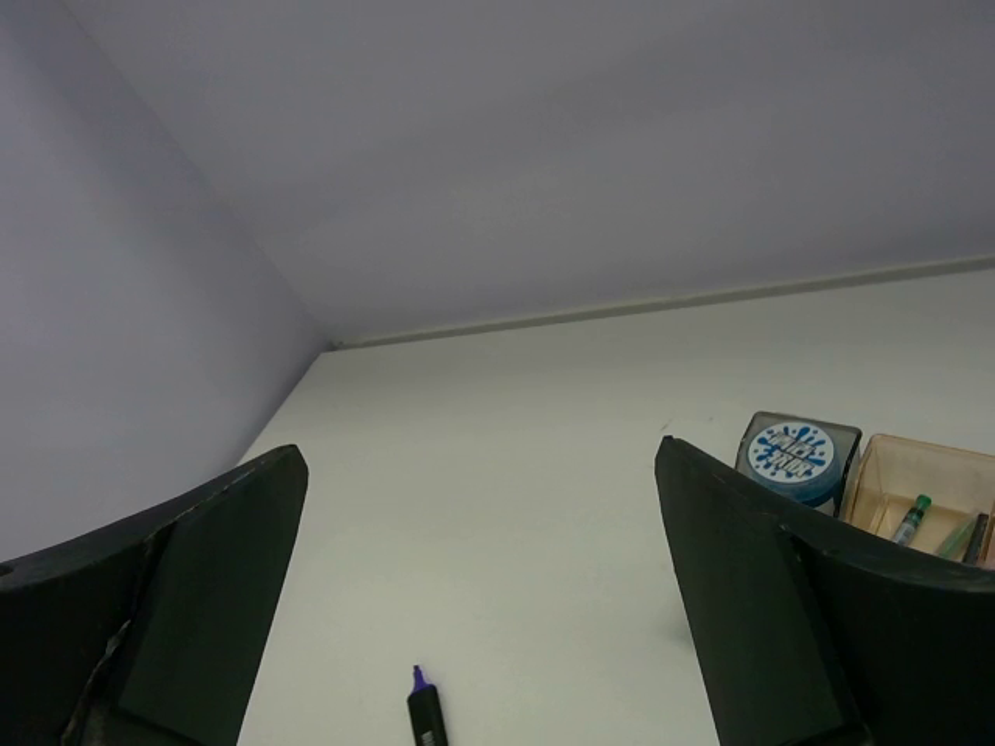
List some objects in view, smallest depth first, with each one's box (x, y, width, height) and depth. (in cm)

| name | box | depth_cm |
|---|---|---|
| green capped pen | [936, 516, 40, 44] | 38.6 |
| green capped pen | [892, 494, 39, 52] | 40.7 |
| beige plastic tray | [844, 435, 151, 118] | 41.5 |
| round blue container | [746, 421, 97, 93] | 43.6 |
| black marker | [407, 665, 41, 81] | 48.4 |

